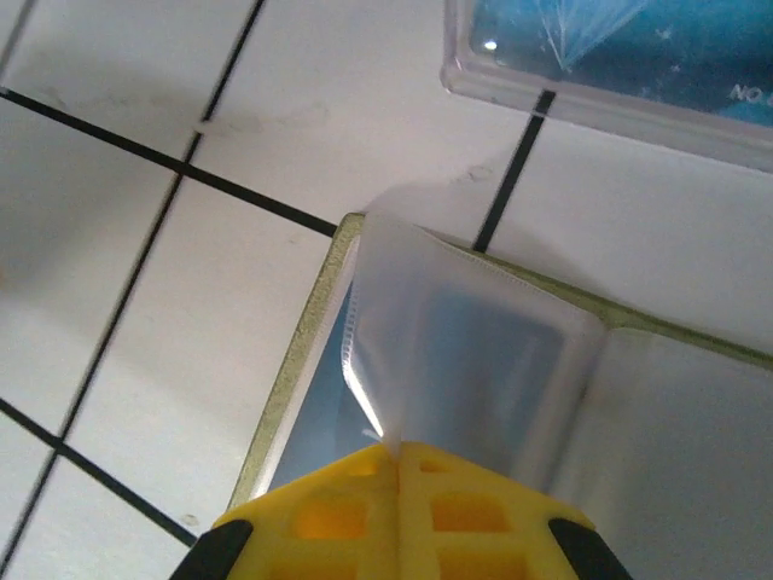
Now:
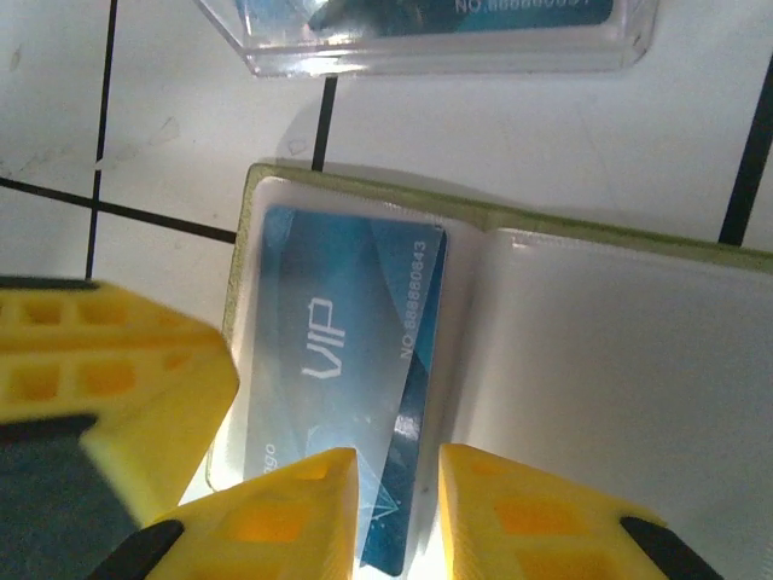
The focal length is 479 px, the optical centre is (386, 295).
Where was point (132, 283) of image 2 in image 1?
[210, 267]
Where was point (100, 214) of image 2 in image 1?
[187, 179]
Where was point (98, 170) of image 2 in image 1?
[199, 133]
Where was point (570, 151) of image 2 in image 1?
out of view
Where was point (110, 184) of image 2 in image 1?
[212, 151]
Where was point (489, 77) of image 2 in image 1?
[723, 166]
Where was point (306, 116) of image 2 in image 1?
[499, 146]
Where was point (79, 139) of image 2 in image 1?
[181, 92]
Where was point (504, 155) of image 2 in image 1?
[726, 243]
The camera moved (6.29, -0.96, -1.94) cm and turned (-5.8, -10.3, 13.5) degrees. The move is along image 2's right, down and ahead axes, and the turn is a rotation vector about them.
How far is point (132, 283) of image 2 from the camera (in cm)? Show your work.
Same point in image 1: (210, 267)
Lens distortion: small
With the camera's turn undone = (210, 267) rotated by (5.8, 10.3, -13.5) degrees = (294, 251)
Parallax in x = 294 - 132 = 162 px
Pixels from centre = 294 - 386 = -92 px
Depth = (focal length · move right - pixels from centre · move ahead) / parallax = (479 · 6.29 - (-92) · (-1.94)) / 162 = (3012.91 - 178.48) / 162 = 2834.43 / 162 = 17.5 cm
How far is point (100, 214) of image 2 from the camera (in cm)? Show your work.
Same point in image 1: (187, 179)
Lens distortion: small
With the camera's turn undone = (187, 179) rotated by (5.8, 10.3, -13.5) degrees = (252, 174)
Parallax in x = 252 - 100 = 152 px
Pixels from centre = 252 - 386 = -134 px
Depth = (focal length · move right - pixels from centre · move ahead) / parallax = (479 · 6.29 - (-134) · (-1.94)) / 152 = (3012.91 - 259.96) / 152 = 2752.95 / 152 = 18.1 cm
